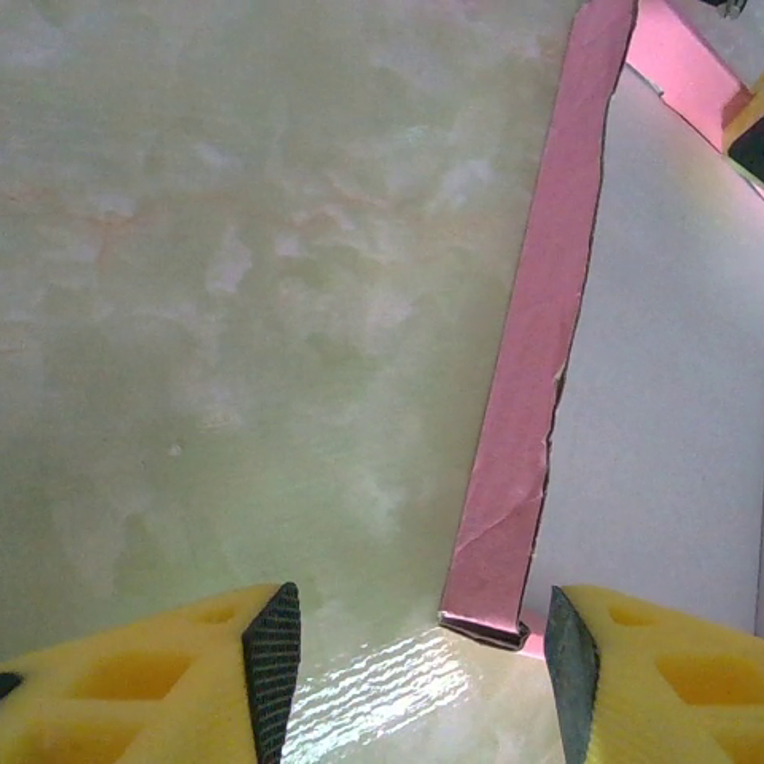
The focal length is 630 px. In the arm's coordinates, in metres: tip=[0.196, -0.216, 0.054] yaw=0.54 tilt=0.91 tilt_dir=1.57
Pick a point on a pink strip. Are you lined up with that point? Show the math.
Pink strip: at (481, 604)
Where the gripper would land if it went straight down: (310, 563)
Offset right in the image ≈ 0.038 m
Offset up in the image ≈ -0.009 m
Image right, in the arm's axes = (cos(yaw), sin(yaw)) = (cos(0.54), sin(0.54)) = (0.858, 0.514)
Image up, in the arm's axes = (-sin(yaw), cos(yaw)) = (-0.514, 0.858)
Move = offset right × image right + offset up × image up = 0.038 × (0.858, 0.514) + (-0.009) × (-0.514, 0.858) = (0.037, 0.012) m
Goal = tip + move = (0.196, -0.216) + (0.037, 0.012) = (0.233, -0.204) m
Distance to move = √(0.037² + 0.012²) = 0.039 m
Lined up (within 0.02 m)? 0.039 ≥ 0.02, so no
